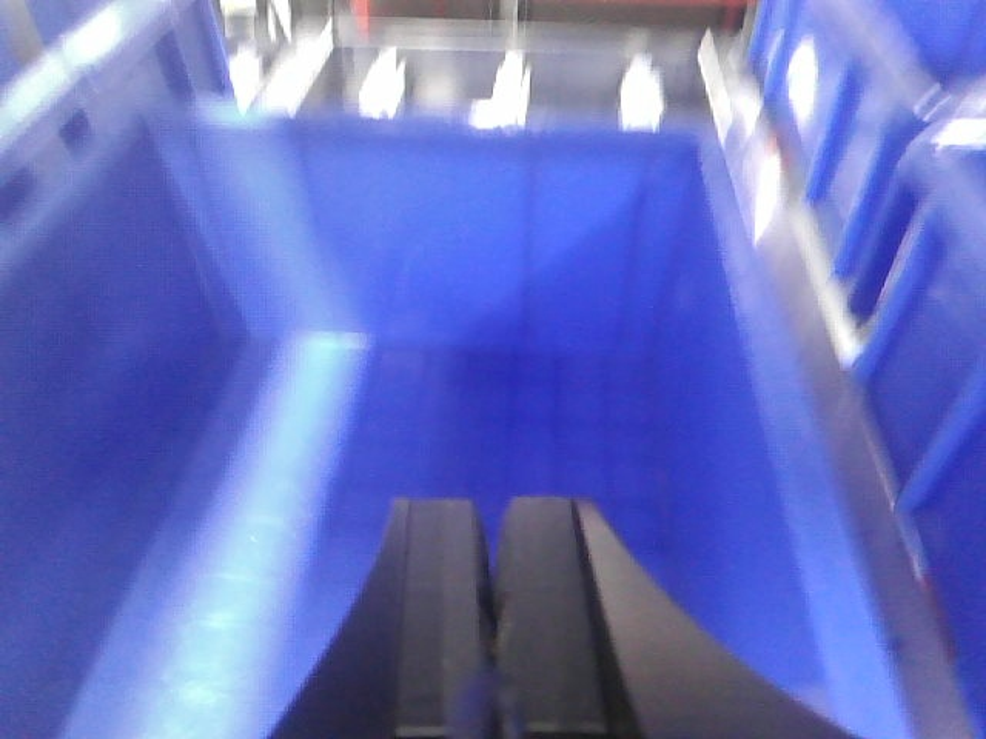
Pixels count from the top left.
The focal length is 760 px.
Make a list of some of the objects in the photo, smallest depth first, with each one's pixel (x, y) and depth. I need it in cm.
- blue plastic bin: [922, 368]; 41.9 cm
- blue plastic bin: [931, 159]; 43.1 cm
- blue plastic bin: [130, 59]; 47.7 cm
- blue plastic bin: [848, 86]; 53.8 cm
- blue plastic bin: [230, 342]; 54.9 cm

